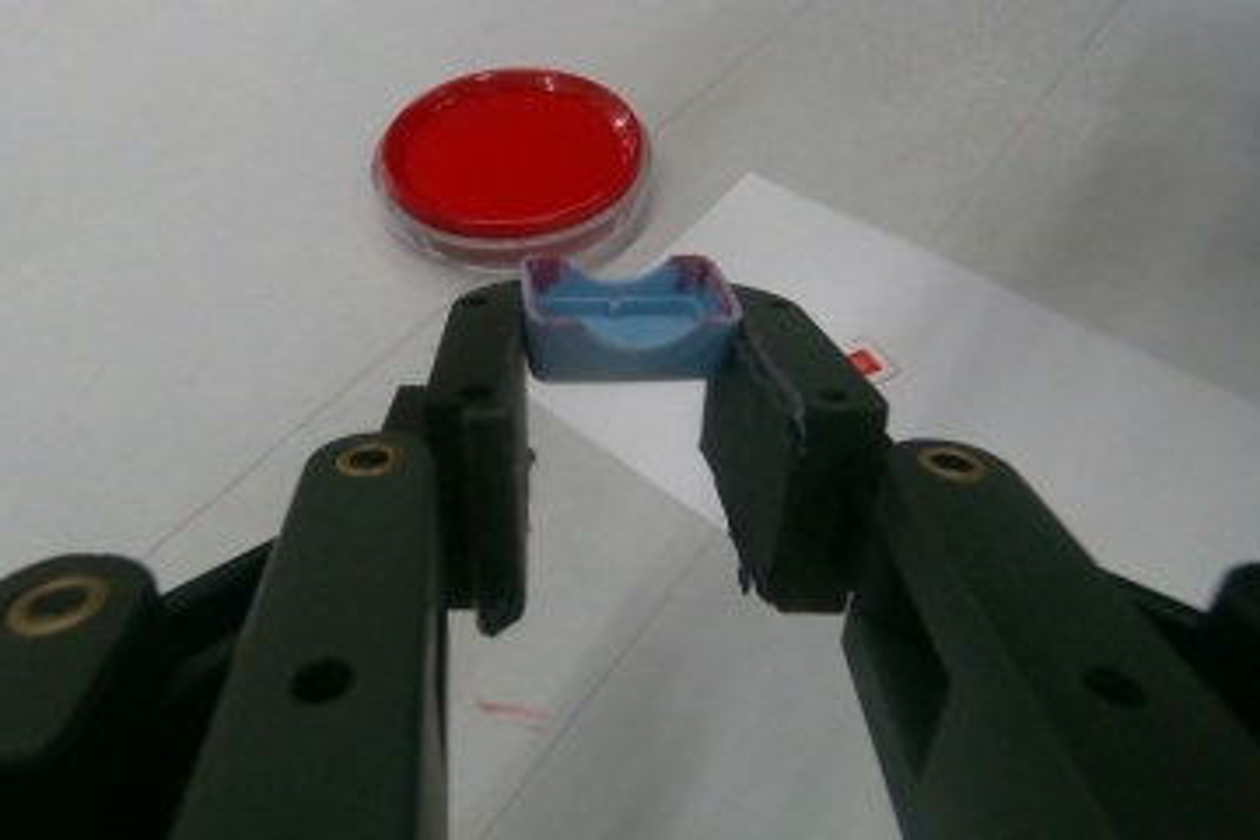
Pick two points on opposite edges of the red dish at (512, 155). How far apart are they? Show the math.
Physical size ≈ 7.4 cm
Opposite edges: (379, 168), (645, 168)
Size in pixels = 645 − 379 = 266 px
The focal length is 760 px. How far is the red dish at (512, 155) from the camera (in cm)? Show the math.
Distance from the camera = focal length × physical size ÷ size in pixels = 760 × 7.4 ÷ 266 = 21.1 cm
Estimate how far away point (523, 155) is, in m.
0.218
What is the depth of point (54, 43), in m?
0.287
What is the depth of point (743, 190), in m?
0.225
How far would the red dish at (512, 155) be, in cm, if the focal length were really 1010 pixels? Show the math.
Distance from the camera = focal length × physical size ÷ size in pixels = 1010 × 7.4 ÷ 266 = 28.1 cm
